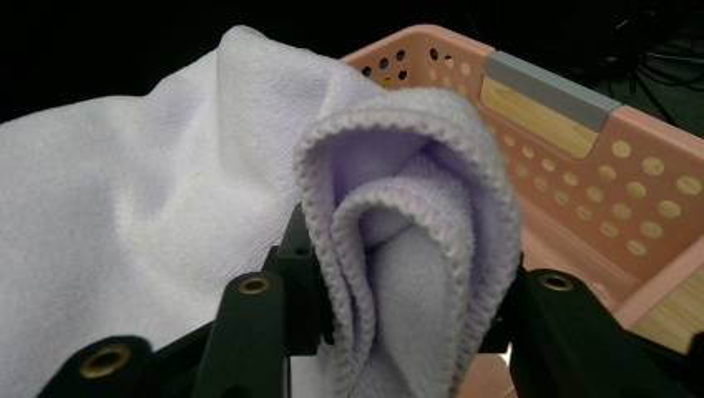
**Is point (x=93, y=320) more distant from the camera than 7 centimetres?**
yes

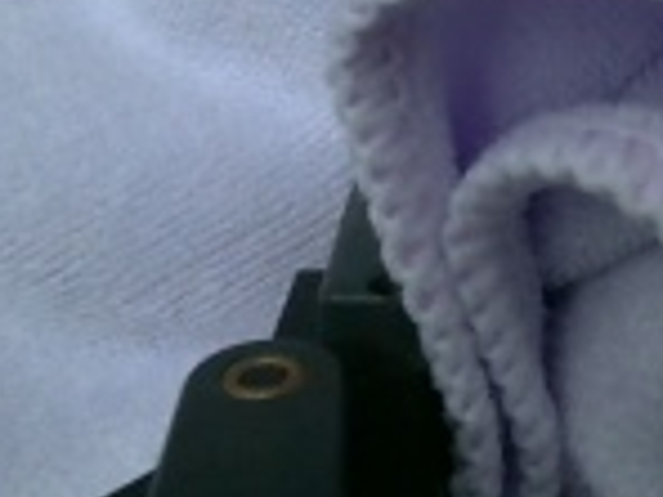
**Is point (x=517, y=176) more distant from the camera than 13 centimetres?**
no

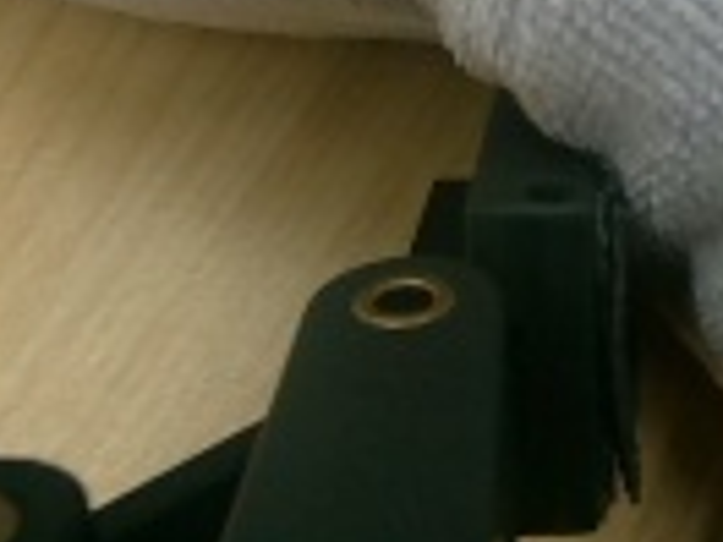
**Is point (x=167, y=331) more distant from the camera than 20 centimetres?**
no

